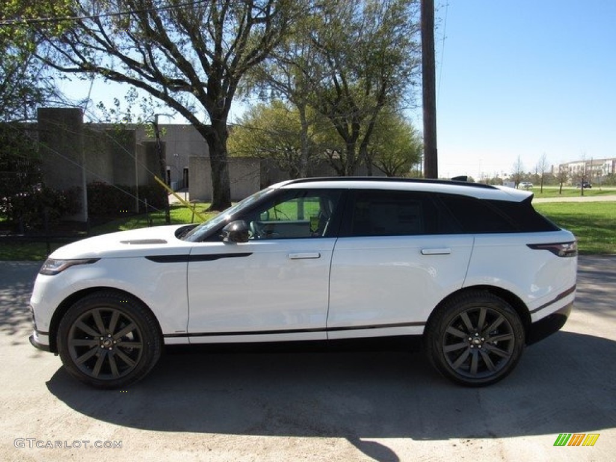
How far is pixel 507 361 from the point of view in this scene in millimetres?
4176

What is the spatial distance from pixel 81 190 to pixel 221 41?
7539 millimetres

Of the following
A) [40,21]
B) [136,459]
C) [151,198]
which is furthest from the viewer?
[151,198]

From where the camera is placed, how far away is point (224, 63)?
18938mm

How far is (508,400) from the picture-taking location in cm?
394

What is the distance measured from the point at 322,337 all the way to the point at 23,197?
46.6ft

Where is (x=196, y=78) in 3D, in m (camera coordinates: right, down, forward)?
(-4.48, -6.12, 19.98)

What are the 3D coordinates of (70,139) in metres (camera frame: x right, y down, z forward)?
(-7.66, -2.96, 16.06)

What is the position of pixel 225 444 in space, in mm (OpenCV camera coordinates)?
(-548, 1412, 3295)

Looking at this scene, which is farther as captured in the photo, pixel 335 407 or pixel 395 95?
pixel 395 95

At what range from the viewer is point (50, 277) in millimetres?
4031

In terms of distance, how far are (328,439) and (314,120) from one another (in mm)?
18057

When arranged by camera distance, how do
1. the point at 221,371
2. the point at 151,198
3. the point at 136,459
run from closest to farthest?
the point at 136,459
the point at 221,371
the point at 151,198

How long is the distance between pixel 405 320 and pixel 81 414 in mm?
2586

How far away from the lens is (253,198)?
439 cm

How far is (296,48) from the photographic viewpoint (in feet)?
61.1

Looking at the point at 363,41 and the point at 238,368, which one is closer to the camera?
the point at 238,368

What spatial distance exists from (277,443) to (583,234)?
13942 mm

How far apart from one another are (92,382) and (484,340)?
3235 millimetres

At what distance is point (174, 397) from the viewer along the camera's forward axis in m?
3.98

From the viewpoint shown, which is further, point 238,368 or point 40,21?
point 40,21

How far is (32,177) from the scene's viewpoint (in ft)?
50.7

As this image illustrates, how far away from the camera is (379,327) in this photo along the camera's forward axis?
405 centimetres
